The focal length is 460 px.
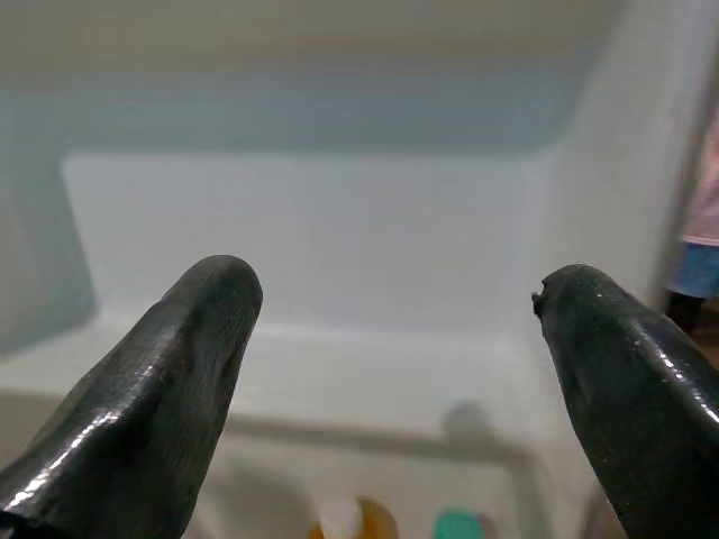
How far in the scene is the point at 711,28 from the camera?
0.111 meters

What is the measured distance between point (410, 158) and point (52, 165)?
21.5cm

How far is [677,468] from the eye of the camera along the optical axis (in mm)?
61

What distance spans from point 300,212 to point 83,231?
14.9cm

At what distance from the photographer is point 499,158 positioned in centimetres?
20.9

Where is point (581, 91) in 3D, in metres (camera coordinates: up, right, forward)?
(0.069, 0.088, 0.176)

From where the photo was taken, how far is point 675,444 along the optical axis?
61 mm

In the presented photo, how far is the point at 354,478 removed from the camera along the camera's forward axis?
31.2 centimetres

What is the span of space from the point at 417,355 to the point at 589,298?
17.0 cm

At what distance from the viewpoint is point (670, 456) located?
6.2cm

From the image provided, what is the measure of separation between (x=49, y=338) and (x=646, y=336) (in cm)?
32.7

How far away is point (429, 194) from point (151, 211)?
0.162 m

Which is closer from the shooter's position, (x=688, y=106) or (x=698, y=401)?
(x=698, y=401)

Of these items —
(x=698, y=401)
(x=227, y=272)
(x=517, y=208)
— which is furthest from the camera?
(x=517, y=208)

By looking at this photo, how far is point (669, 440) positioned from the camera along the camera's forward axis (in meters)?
0.062

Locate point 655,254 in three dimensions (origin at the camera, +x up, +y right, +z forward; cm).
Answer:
(0.4, 9.0, 13.5)

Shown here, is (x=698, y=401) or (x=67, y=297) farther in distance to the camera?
(x=67, y=297)

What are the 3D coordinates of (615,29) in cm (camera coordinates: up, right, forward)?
(7.9, 8.6, 15.0)

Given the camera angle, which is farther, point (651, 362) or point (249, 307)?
point (249, 307)

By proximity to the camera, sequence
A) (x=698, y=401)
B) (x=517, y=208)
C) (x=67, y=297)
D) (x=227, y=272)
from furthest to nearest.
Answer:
1. (x=67, y=297)
2. (x=517, y=208)
3. (x=227, y=272)
4. (x=698, y=401)

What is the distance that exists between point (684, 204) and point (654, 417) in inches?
3.63

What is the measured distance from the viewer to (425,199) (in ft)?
0.737

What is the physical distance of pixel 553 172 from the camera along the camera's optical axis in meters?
0.200
